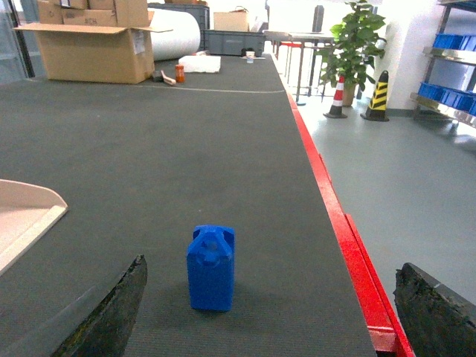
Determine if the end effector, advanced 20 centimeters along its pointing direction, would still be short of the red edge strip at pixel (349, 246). Yes
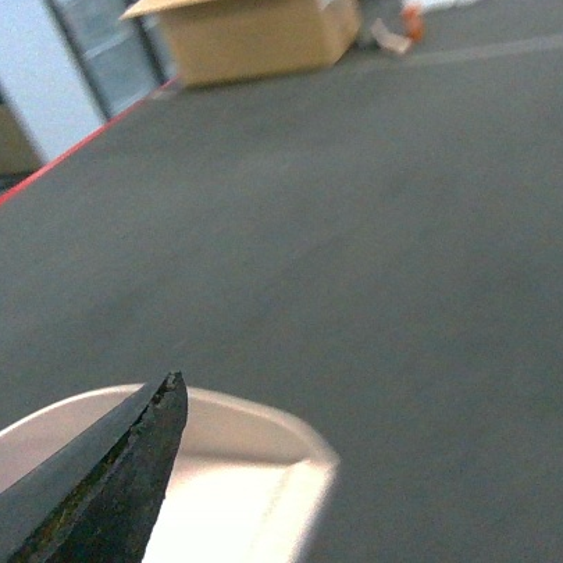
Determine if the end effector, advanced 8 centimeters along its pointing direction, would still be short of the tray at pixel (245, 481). Yes
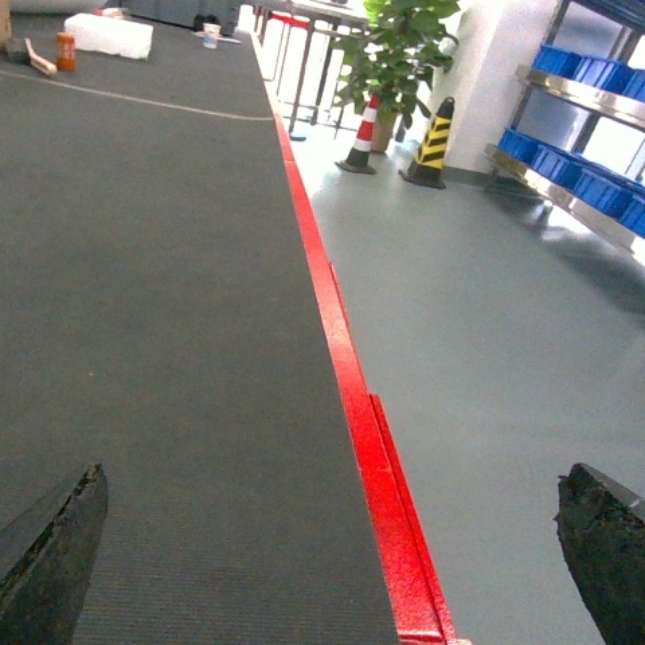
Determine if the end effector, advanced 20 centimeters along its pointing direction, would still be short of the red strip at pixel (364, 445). Yes
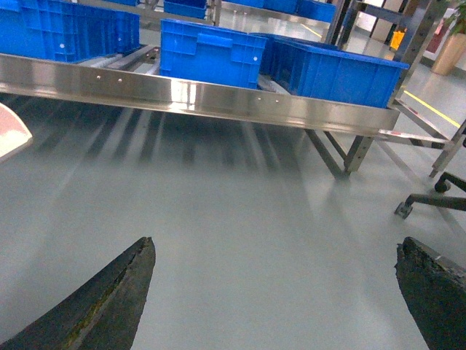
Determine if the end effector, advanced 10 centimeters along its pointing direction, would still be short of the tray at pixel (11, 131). Yes
